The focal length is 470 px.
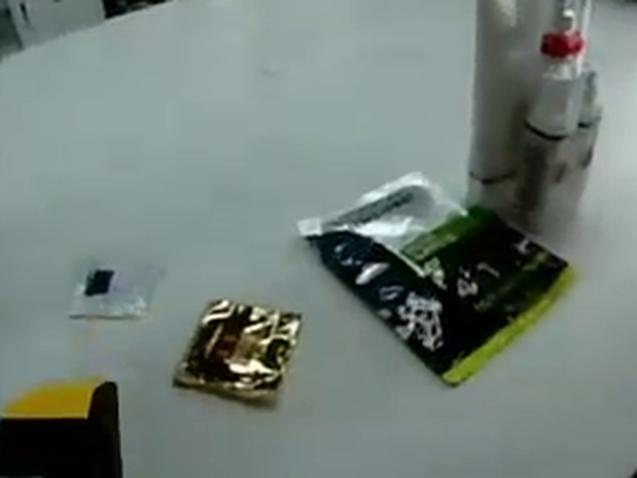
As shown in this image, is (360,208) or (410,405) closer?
(410,405)

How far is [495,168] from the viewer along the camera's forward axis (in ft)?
0.995

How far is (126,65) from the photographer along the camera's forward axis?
67.4cm

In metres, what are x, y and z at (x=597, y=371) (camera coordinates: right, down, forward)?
(0.150, 0.080, 0.224)

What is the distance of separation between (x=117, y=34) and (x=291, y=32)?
402mm

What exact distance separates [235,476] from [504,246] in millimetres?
220

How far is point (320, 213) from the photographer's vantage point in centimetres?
35.7

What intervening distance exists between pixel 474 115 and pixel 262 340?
197 mm

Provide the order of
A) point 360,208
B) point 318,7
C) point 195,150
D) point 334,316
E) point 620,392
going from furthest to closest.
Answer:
point 318,7 > point 195,150 > point 360,208 > point 334,316 > point 620,392

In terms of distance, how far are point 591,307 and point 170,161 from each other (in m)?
0.375

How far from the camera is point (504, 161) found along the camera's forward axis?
11.69 inches

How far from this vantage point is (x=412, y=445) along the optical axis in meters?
0.215

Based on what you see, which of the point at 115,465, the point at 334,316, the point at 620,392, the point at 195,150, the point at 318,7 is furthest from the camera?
the point at 318,7

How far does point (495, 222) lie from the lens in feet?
1.048

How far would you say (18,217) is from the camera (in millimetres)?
393

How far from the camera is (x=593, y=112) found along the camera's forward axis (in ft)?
0.858

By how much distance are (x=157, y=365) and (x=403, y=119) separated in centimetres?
32.5

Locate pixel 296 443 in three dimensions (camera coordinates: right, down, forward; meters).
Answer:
(-0.014, 0.104, 0.225)

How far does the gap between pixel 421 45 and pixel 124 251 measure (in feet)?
1.594

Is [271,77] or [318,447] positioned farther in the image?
[271,77]

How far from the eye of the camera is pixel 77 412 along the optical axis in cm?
9.0

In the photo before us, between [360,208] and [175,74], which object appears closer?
[360,208]

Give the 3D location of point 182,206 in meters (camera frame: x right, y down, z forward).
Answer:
(-0.113, -0.024, 0.380)
